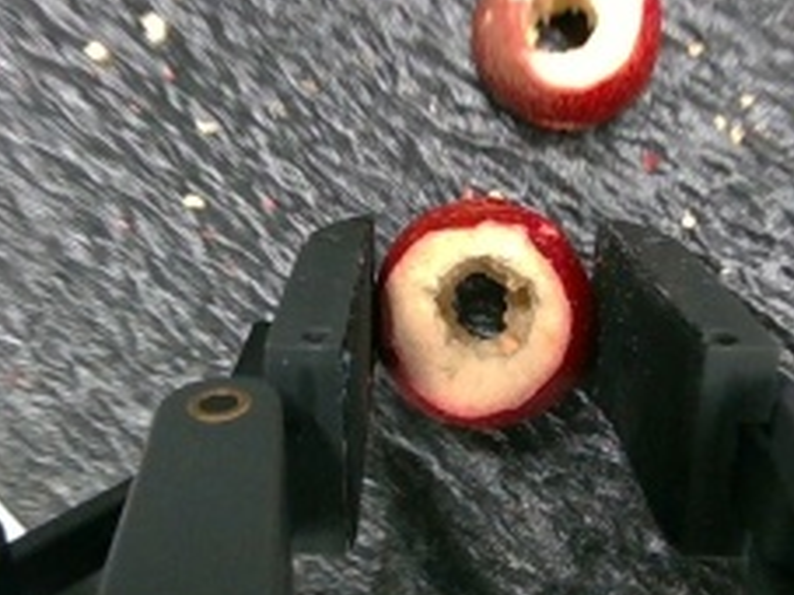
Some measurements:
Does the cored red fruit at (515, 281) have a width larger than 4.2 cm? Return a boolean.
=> False
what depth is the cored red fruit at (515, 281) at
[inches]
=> About 3.6 in.
